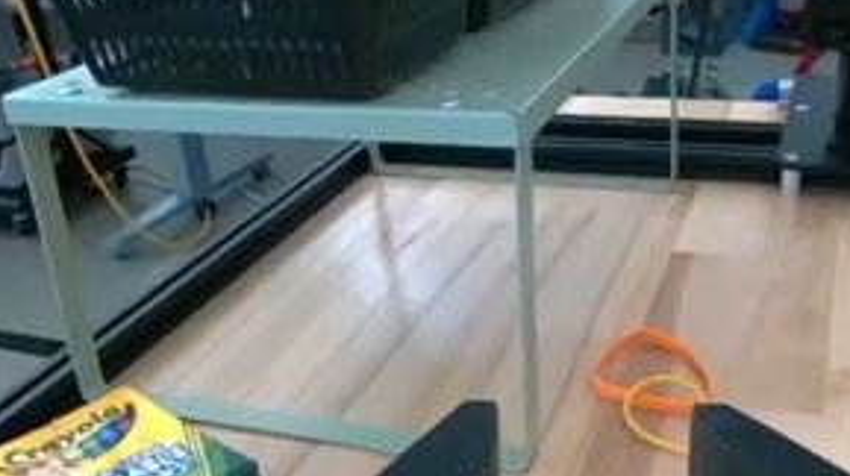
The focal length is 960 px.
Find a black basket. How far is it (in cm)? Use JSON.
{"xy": [254, 4], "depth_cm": 33.7}
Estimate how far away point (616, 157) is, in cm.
67.8
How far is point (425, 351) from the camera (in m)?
0.487
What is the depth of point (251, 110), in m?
0.355
